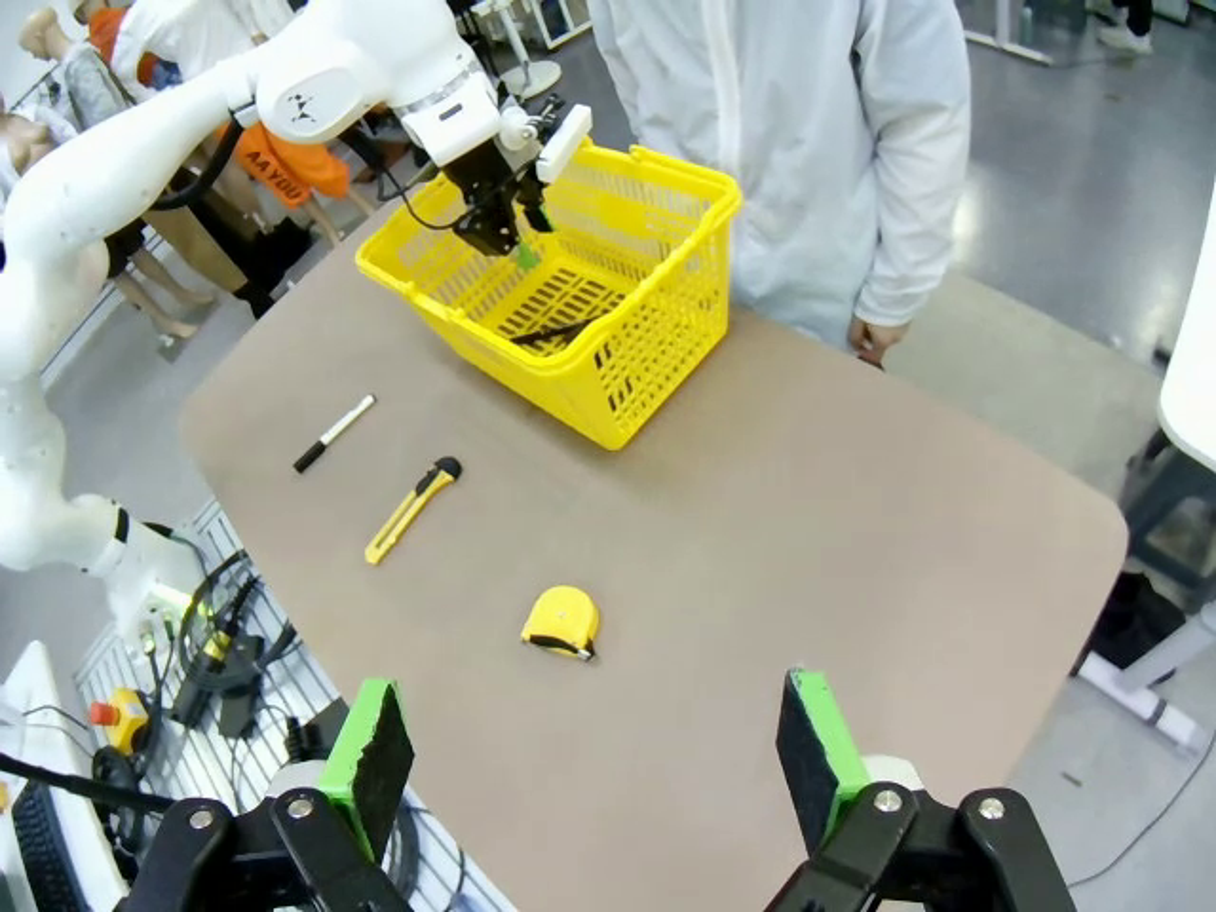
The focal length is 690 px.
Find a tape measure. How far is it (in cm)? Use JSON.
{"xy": [565, 622], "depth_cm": 58.7}
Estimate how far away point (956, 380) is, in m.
1.64
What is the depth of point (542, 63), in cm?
304.9
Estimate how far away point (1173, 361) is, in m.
0.56
